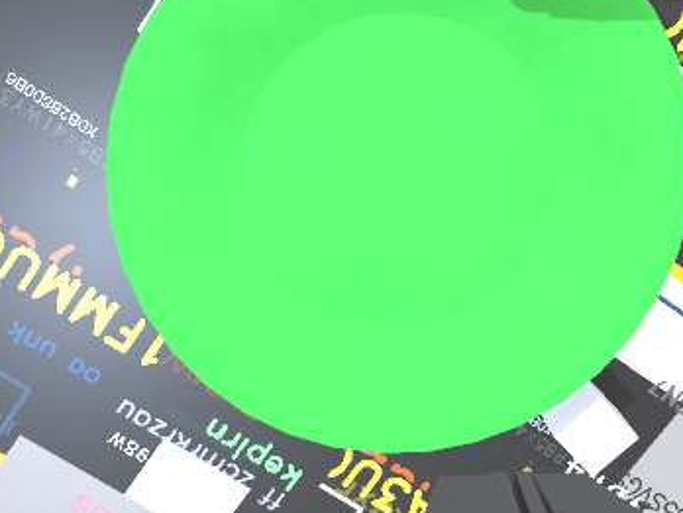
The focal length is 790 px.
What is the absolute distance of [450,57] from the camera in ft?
0.989

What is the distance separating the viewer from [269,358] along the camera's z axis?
32.4 cm

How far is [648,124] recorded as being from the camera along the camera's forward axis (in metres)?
0.297

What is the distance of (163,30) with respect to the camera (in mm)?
278

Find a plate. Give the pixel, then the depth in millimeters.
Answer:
[399,162], 313 millimeters

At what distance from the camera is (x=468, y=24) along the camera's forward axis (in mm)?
298

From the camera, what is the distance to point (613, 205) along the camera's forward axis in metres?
0.312

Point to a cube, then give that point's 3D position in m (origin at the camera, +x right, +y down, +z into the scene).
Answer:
(589, 427), at (0.101, 0.069, 0.326)

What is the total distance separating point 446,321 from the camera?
33.3cm

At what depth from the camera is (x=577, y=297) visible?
1.056 feet
